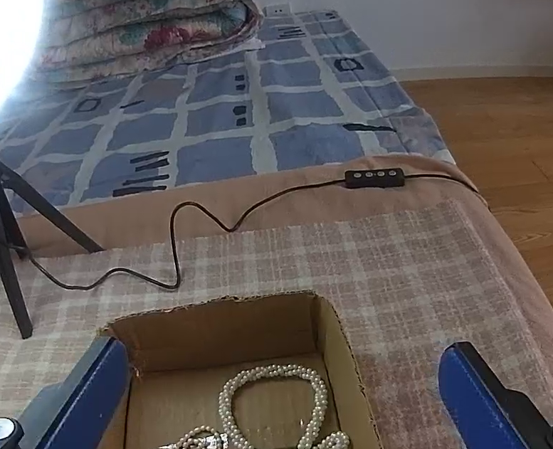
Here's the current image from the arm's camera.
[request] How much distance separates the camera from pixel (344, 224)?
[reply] 0.448 m
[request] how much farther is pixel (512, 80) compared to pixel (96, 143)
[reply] 0.796 m
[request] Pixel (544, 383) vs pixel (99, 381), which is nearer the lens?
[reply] pixel (99, 381)
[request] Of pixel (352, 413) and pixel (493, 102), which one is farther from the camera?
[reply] pixel (493, 102)
